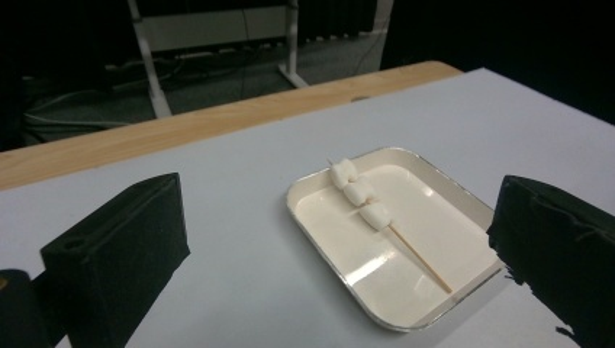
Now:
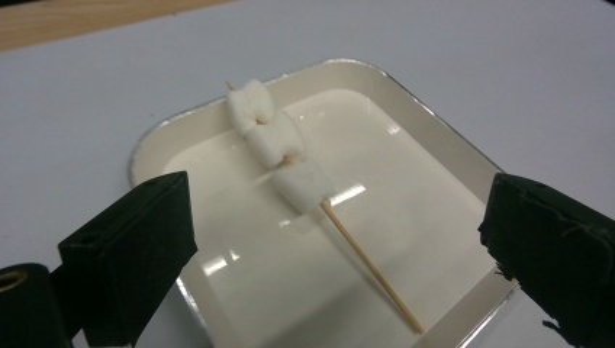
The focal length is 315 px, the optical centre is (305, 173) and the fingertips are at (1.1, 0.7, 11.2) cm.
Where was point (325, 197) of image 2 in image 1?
[391, 221]
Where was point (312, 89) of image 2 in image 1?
[375, 164]
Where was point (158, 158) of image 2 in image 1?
[295, 200]
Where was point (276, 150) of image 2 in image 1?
[362, 195]
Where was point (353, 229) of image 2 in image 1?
[408, 239]
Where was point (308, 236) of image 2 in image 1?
[382, 243]
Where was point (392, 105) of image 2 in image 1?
[423, 174]
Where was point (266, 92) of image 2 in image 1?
[353, 165]
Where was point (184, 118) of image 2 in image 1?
[309, 178]
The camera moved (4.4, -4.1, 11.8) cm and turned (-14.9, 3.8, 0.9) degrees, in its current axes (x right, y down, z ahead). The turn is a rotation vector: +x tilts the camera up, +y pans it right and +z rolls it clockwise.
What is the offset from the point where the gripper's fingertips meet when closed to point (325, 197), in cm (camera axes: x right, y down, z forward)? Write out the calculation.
In image 1: (391, 221)
Lens distortion: small
Without the rotation = (391, 221) rotated by (14.9, -3.8, -0.9) degrees = (369, 137)
Shift in y = 137 - 197 = -60 px
Pixels from centre = 137 - 173 = -36 px
Depth = (focal length · move down - pixels from centre · move ahead) / shift = (315 · (-4.1) - (-36) · 11.8) / (-60) = (-1291.5 - (-424.8)) / (-60) = -866.7 / (-60) = 14.4 cm
Right of the camera = (x - centre x) · depth / focal length = (325 - 305) · 14.4 / 315 = 0.9 cm
Down from the camera = (y - centre y) · depth / focal length = (197 - 173) · 14.4 / 315 = 1.1 cm
From the fingertips = (right, down, depth) - fingertips = (0.9, 1.1, 14.4) - (1.1, 0.7, 11.2) = (-0.2, 0.4, 3.2) cm
If I closed now, would that point be between the fingertips? no
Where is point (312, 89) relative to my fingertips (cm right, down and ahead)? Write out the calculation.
In image 1: (375, 164)
Lens distortion: small
Without the rotation = (375, 164) rotated by (14.9, -3.8, -0.9) degrees = (355, 79)
Shift in x = 355 - 312 = 43 px
Pixels from centre = 355 - 305 = 50 px
Depth = (focal length · move right - pixels from centre · move ahead) / shift = (315 · 4.4 - 50 · 11.8) / 43 = (1386 - 590) / 43 = 796 / 43 = 18.5 cm
Right of the camera = (x - centre x) · depth / focal length = (312 - 305) · 18.5 / 315 = 0.4 cm
Down from the camera = (y - centre y) · depth / focal length = (89 - 173) · 18.5 / 315 = -4.9 cm
From the fingertips = (right, down, depth) - fingertips = (0.4, -4.9, 18.5) - (1.1, 0.7, 11.2) = (-0.7, -5.6, 7.3) cm
If I closed now, would that point be between the fingertips? no
